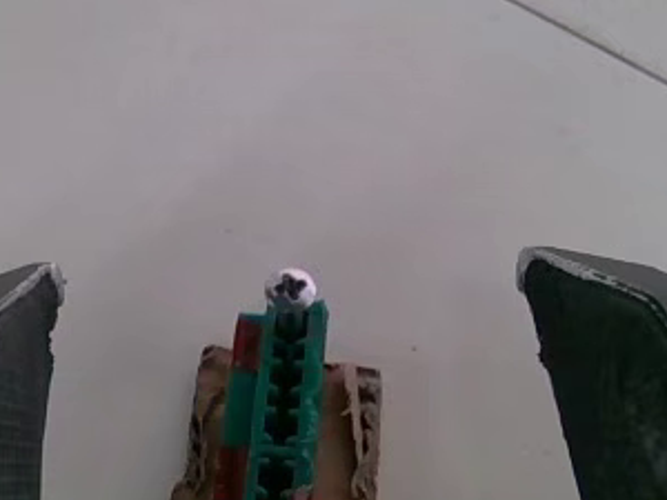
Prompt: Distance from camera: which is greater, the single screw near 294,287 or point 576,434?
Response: single screw near 294,287

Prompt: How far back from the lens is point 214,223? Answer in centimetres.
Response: 14.8

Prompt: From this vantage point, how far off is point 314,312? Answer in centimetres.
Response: 12.0

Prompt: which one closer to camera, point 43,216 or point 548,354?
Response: point 548,354

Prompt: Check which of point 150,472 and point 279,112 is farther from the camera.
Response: point 279,112

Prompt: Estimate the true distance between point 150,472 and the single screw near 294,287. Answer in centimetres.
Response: 3.4

